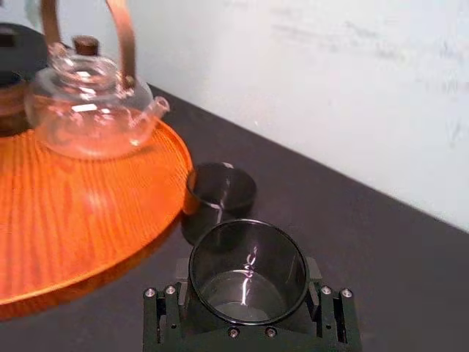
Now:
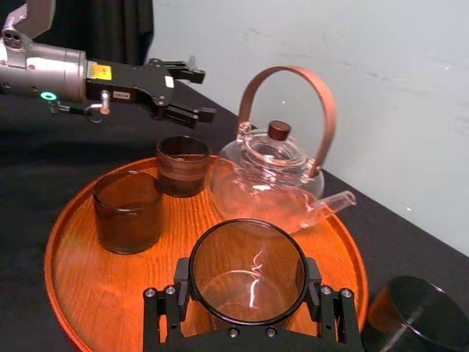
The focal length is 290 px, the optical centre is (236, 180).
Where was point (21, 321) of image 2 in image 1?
out of view
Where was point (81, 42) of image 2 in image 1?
out of view
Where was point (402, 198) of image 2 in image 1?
[249, 113]
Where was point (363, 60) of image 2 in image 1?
out of view
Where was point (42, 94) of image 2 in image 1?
out of view
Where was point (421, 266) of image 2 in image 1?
[257, 165]
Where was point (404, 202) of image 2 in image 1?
[252, 116]
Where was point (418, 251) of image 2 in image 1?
[257, 155]
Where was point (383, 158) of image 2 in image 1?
[228, 77]
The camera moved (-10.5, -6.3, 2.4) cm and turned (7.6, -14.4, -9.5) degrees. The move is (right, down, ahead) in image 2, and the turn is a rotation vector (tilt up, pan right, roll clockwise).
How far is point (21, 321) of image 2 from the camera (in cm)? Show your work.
Match in image 1: out of view, so can't triangulate
Depth by eye ≈ 22.1 cm
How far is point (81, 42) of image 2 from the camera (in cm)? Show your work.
Match in image 1: out of view, so can't triangulate
Depth by eye ≈ 92.6 cm
